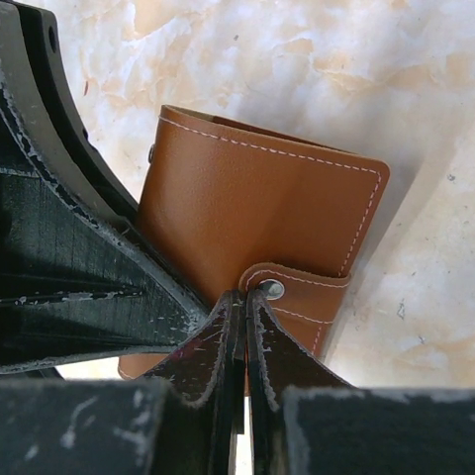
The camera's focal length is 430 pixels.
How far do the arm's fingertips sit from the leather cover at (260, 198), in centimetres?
3.7
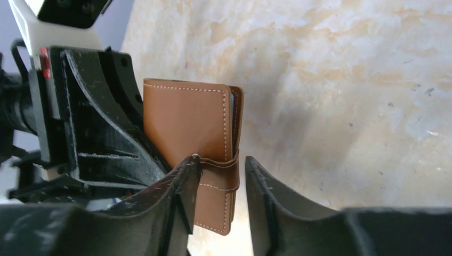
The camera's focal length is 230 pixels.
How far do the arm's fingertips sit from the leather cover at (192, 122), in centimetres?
3.0
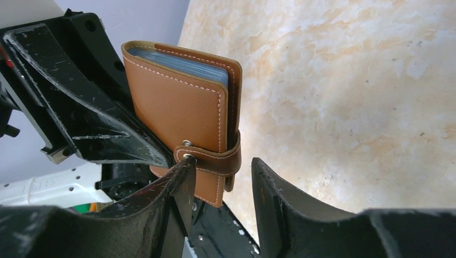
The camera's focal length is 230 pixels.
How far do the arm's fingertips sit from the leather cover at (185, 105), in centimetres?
4.6
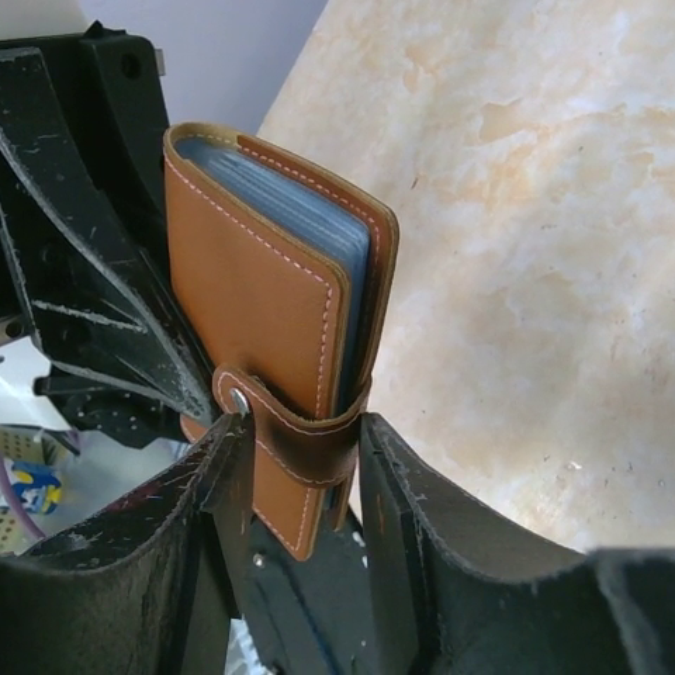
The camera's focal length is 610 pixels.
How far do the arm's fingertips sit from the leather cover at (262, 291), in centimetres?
3.5
